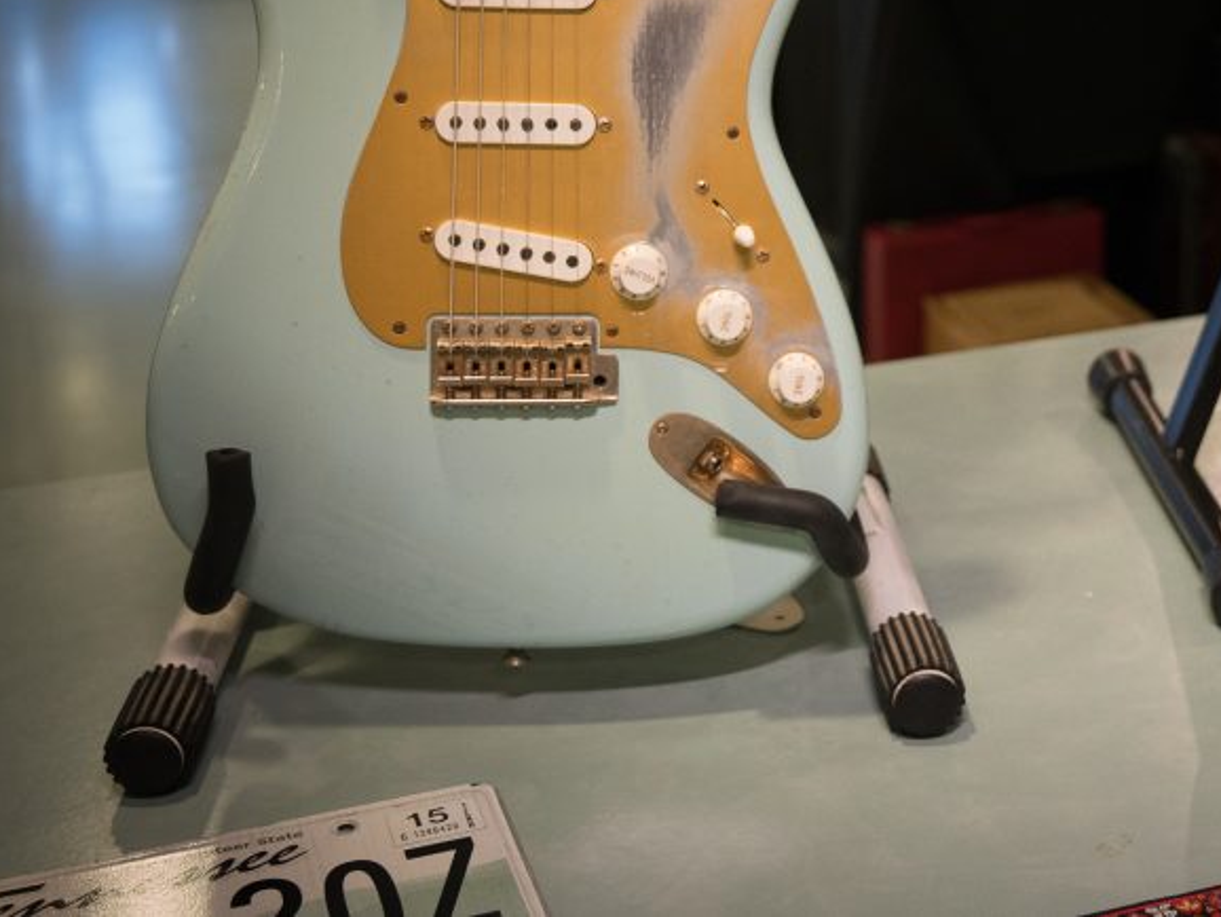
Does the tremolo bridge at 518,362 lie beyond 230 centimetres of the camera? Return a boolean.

false

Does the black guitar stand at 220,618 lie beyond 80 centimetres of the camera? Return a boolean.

true

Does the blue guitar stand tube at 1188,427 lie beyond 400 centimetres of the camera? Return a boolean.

false

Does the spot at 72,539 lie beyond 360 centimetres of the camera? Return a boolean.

false

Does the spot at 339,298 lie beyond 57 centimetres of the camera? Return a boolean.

true

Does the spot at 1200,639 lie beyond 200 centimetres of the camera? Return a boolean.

false

